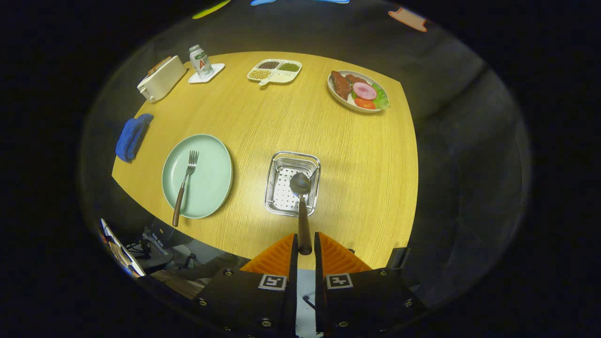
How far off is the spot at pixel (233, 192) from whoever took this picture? 0.308m
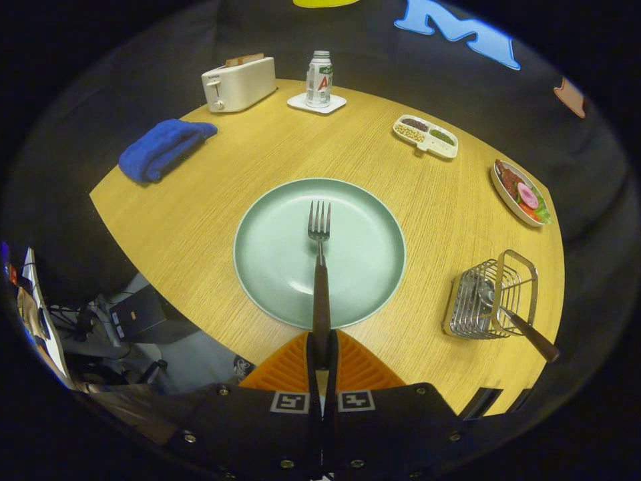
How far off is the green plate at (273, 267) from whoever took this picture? 0.256m
